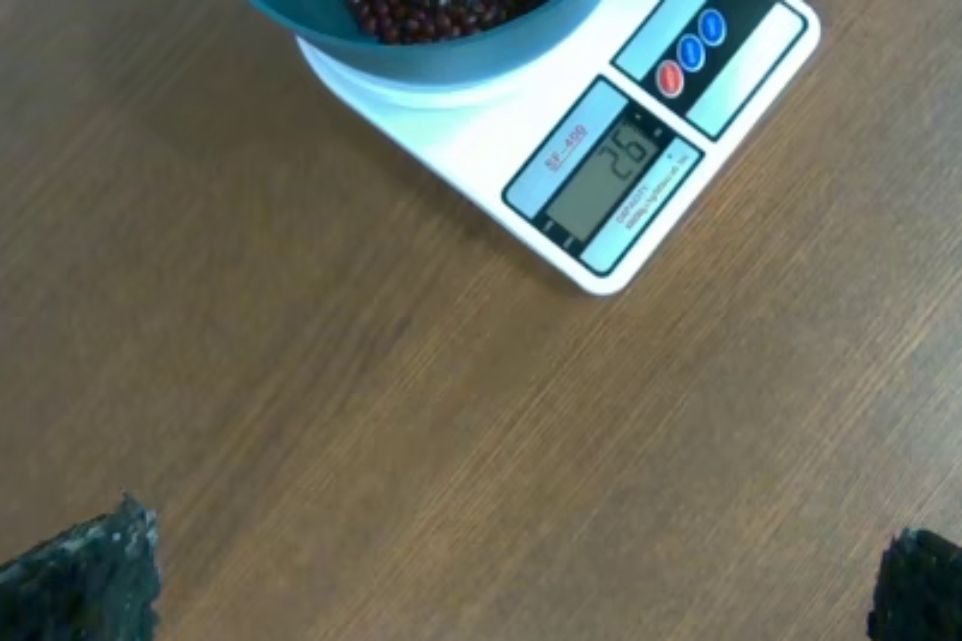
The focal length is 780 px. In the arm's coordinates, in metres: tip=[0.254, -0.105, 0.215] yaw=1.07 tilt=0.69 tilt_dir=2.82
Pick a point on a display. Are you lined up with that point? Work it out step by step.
Display: at (627, 147)
Going straight down, the gripper lands at: (608, 497)
Offset right in the picture ≈ 0.011 m
Offset up in the picture ≈ 0.140 m
Picture right, in the arm's axes = (cos(yaw), sin(yaw)) = (cos(1.07), sin(1.07)) = (0.480, 0.877)
Picture up, in the arm's axes = (-sin(yaw), cos(yaw)) = (-0.877, 0.480)
Move = offset right × picture right + offset up × picture up = 0.011 × (0.480, 0.877) + 0.140 × (-0.877, 0.480) = (-0.118, 0.077) m
Target = tip + move = (0.254, -0.105) + (-0.118, 0.077) = (0.136, -0.028) m
Distance to move = √((-0.118)² + 0.077²) = 0.141 m
Lined up (within 0.02 m)? 0.141 ≥ 0.02, so no
